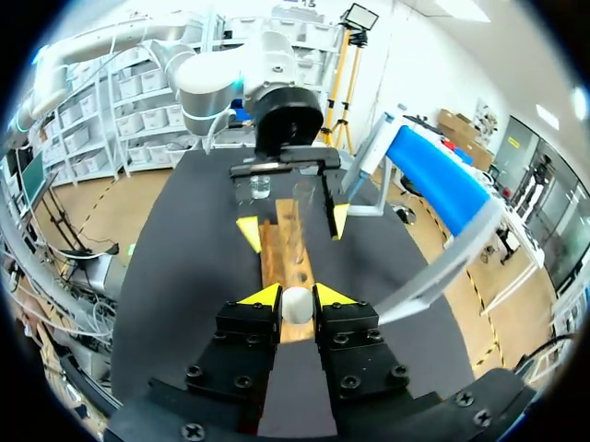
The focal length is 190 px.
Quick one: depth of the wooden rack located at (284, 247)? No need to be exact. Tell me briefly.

289 mm.

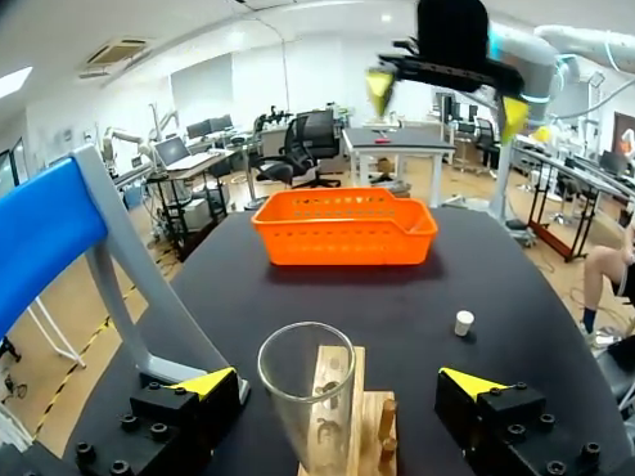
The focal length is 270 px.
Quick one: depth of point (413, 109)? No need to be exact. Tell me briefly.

4503 mm.

